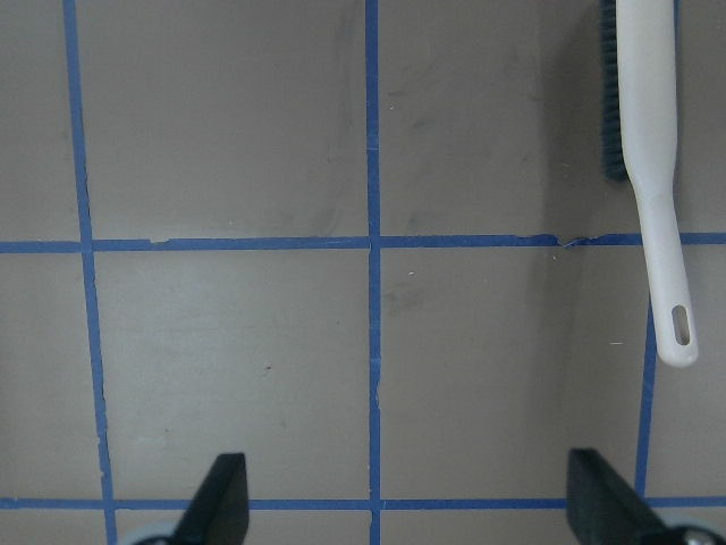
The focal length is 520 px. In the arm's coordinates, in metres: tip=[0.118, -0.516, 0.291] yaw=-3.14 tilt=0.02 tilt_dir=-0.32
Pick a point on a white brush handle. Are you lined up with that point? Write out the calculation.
White brush handle: at (647, 28)
Going straight down, the gripper lands at: (388, 311)
Offset right in the image ≈ 0.181 m
Offset up in the image ≈ 0.208 m
Image right, in the arm's axes = (cos(yaw), sin(yaw)) = (cos(-3.14), sin(-3.14)) = (-1.000, -0.002)
Image up, in the arm's axes = (-sin(yaw), cos(yaw)) = (0.002, -1.000)
Move = offset right × image right + offset up × image up = 0.181 × (-1.000, -0.002) + 0.208 × (0.002, -1.000) = (-0.181, -0.208) m
New position = tip + move = (0.118, -0.516) + (-0.181, -0.208) = (-0.063, -0.724) m
Length of the move = √((-0.181)² + (-0.208)²) = 0.276 m
Lined up (within 0.02 m)? 0.276 ≥ 0.02, so no
